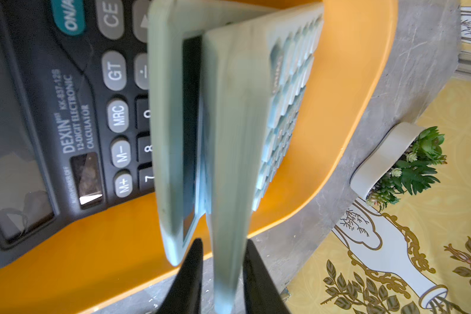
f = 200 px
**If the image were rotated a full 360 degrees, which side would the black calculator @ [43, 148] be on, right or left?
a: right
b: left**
b

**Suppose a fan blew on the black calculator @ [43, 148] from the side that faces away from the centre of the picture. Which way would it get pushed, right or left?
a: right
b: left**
a

